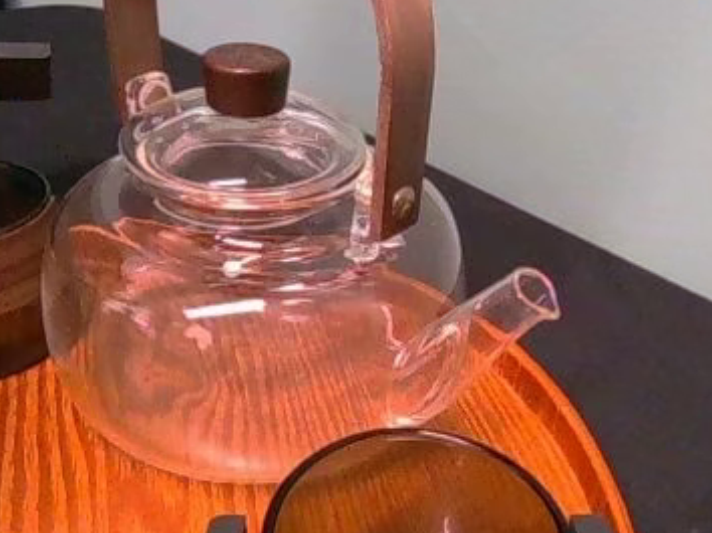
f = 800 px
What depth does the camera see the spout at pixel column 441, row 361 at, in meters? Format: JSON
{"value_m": 0.228}
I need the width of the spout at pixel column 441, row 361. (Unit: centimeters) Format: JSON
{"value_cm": 1.9}
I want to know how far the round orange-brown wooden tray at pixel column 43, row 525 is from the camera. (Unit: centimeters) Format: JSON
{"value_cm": 23.5}
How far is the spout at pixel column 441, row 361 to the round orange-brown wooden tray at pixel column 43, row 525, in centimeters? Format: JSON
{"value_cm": 12.9}
